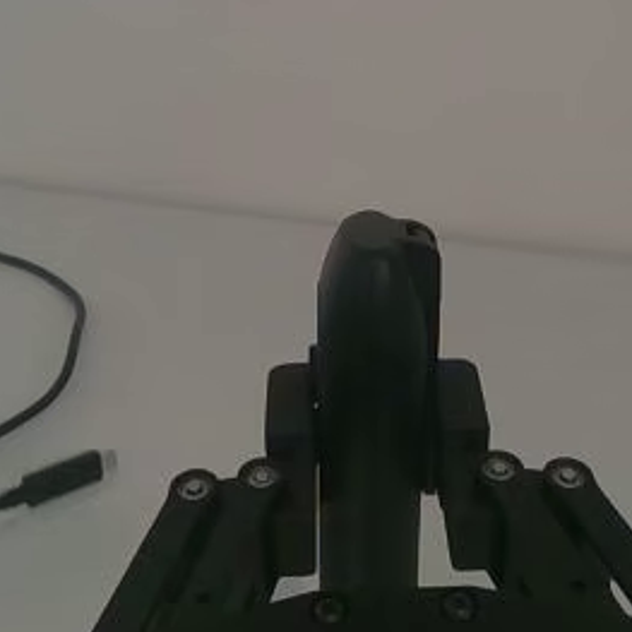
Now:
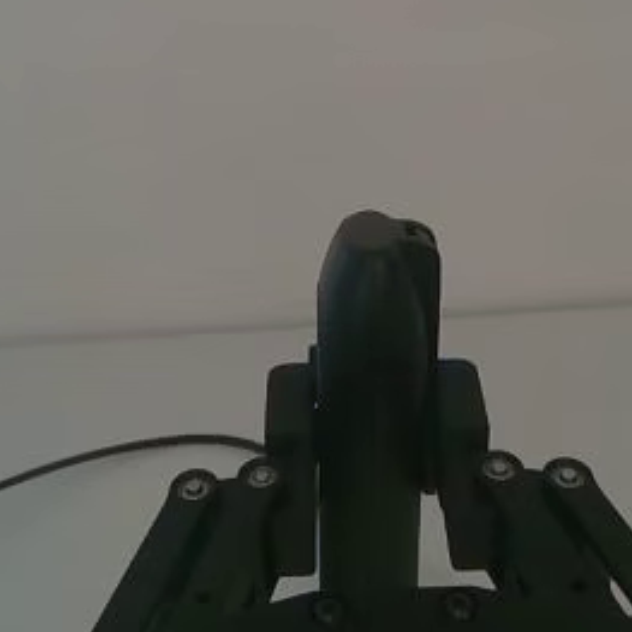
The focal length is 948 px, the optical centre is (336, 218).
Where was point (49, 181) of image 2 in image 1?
out of view
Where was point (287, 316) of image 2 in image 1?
[121, 183]
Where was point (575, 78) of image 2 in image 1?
[433, 15]
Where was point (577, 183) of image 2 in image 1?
[413, 114]
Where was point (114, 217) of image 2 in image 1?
out of view
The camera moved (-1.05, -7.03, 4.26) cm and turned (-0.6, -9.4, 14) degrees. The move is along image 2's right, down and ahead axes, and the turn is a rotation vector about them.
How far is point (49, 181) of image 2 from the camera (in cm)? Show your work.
Match in image 1: out of view, so can't triangulate
Estimated depth ≈ 60.3 cm
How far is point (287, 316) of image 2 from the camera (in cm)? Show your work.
Match in image 1: (121, 183)
Lens distortion: small
Without the rotation = (121, 183) rotated by (0.6, 9.4, -14) degrees = (275, 207)
Disparity in y = 207 - 316 = -109 px
Pixels from centre = 207 - 218 = -11 px
Depth = (focal length · move down - pixels from centre · move ahead) / disparity = (948 · (-7.03) - (-11) · 4.26) / (-109) = (-6664.44 - (-46.86)) / (-109) = -6617.58 / (-109) = 60.7 cm
